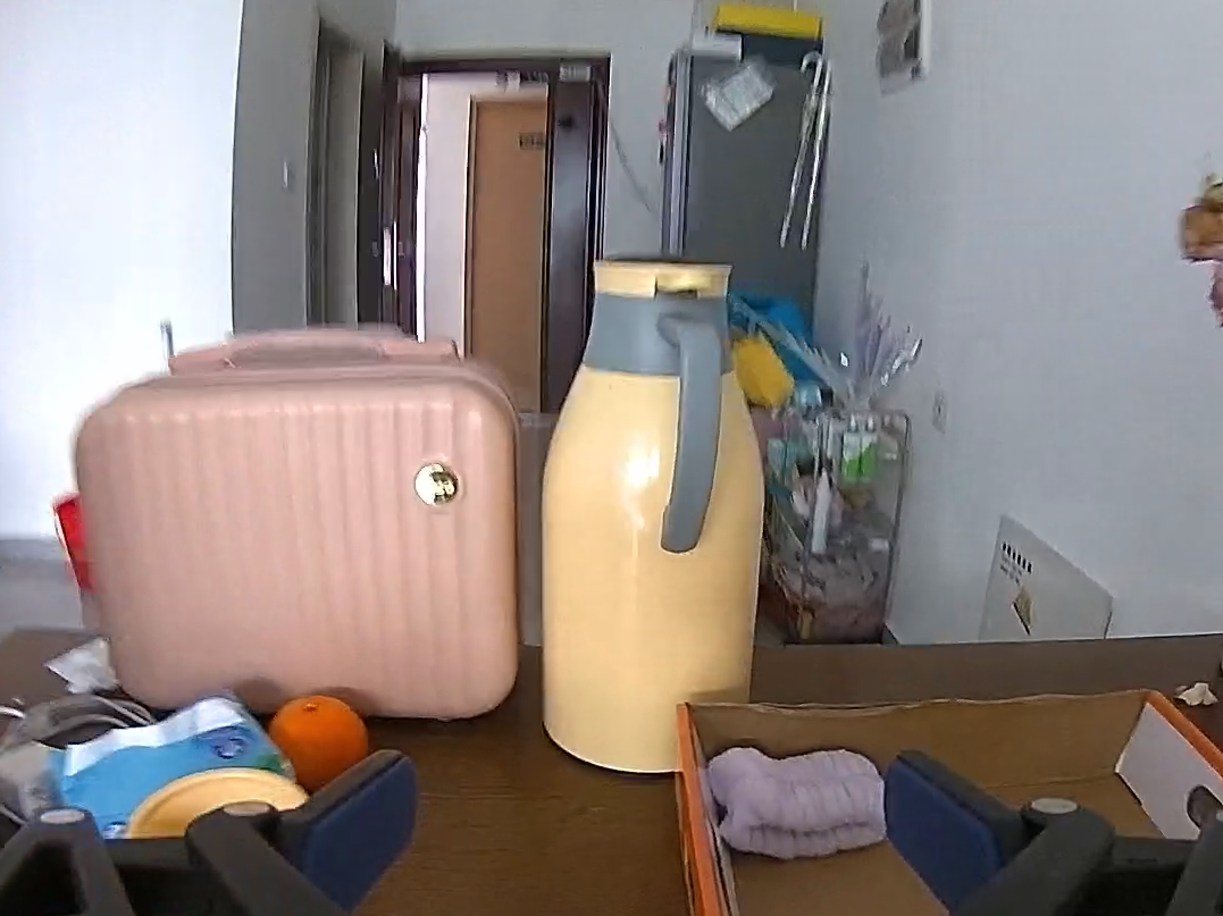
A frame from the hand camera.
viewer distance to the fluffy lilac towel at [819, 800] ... 18 inches
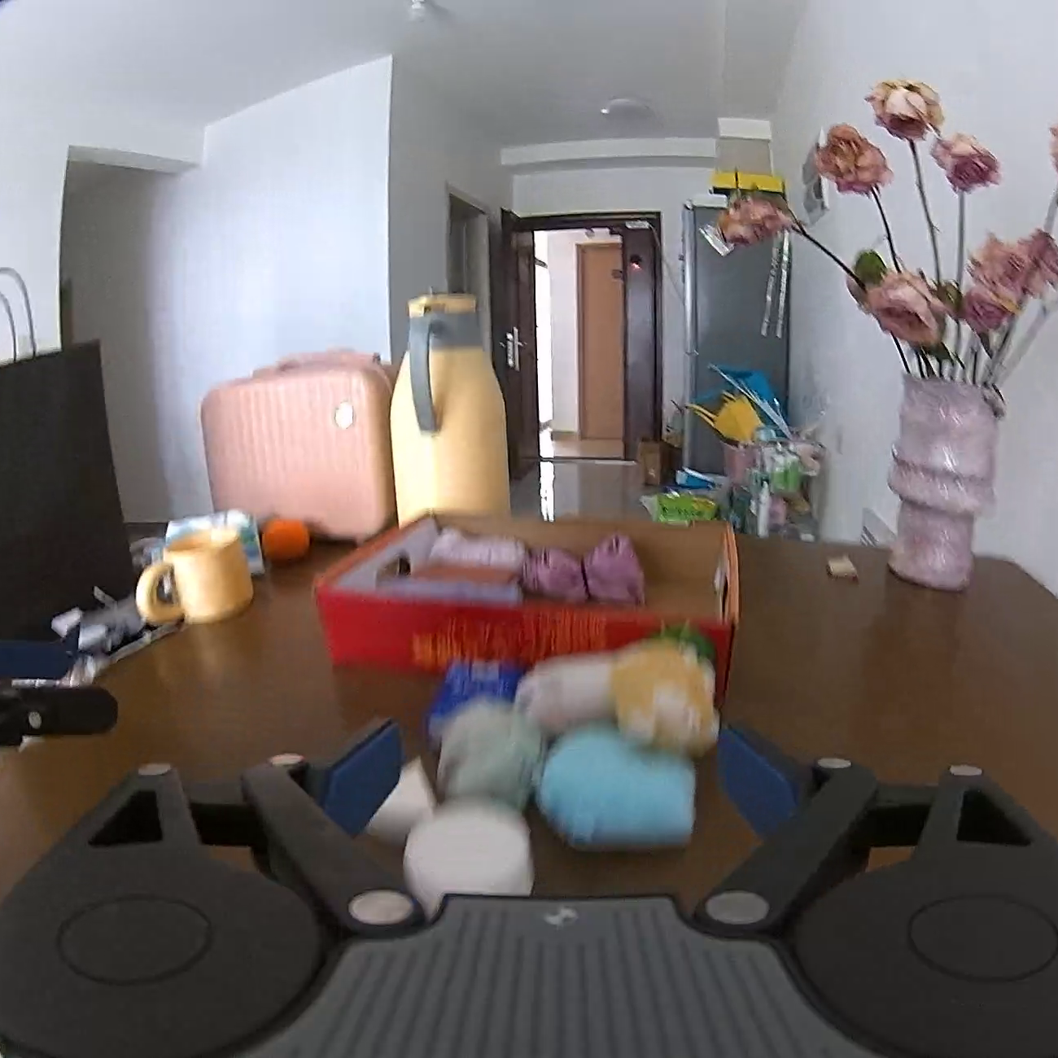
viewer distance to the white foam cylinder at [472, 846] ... 10 inches
